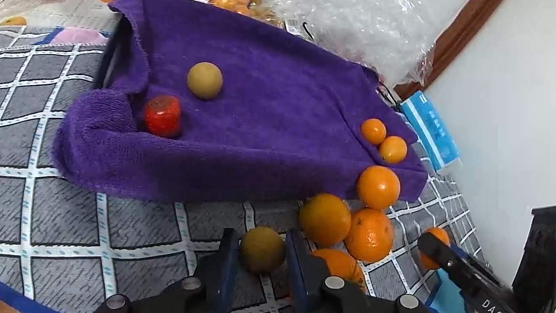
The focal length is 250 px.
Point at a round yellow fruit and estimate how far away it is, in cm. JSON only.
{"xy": [261, 252], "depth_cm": 11.6}
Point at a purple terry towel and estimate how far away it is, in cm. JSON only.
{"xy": [280, 133], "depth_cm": 19.9}
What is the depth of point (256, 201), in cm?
15.0
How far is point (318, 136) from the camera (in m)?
0.227
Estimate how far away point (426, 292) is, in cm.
18.2
